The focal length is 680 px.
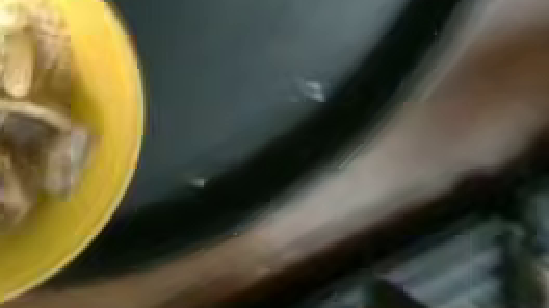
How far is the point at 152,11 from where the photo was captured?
0.778 ft

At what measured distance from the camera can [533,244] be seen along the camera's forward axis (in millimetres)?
369

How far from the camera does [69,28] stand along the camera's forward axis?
8.05 inches

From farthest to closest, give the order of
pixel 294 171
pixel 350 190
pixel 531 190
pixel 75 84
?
pixel 531 190
pixel 350 190
pixel 294 171
pixel 75 84

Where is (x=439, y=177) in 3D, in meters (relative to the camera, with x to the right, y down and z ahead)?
(0.078, 0.010, 0.353)

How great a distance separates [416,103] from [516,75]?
57 millimetres

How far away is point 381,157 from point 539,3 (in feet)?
0.33

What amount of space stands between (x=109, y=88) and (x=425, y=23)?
0.479 feet

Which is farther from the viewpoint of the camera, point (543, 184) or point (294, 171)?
point (543, 184)

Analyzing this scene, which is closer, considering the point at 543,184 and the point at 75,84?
the point at 75,84

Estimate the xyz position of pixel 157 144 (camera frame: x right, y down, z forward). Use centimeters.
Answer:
(-4.6, -0.4, 26.3)

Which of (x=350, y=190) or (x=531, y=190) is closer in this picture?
(x=350, y=190)

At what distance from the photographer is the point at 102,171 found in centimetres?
21.3

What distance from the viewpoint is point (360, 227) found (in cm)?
34.3

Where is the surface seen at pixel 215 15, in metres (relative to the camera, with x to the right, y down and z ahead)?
(-0.022, -0.052, 0.250)

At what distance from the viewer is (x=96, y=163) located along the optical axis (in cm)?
21.5

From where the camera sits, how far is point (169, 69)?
251 mm

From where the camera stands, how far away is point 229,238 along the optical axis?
0.28m

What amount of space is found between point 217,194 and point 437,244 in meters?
0.12

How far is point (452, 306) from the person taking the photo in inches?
14.70

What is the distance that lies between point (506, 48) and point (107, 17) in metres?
0.22

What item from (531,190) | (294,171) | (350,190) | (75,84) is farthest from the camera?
(531,190)

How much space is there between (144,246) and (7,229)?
0.07 metres
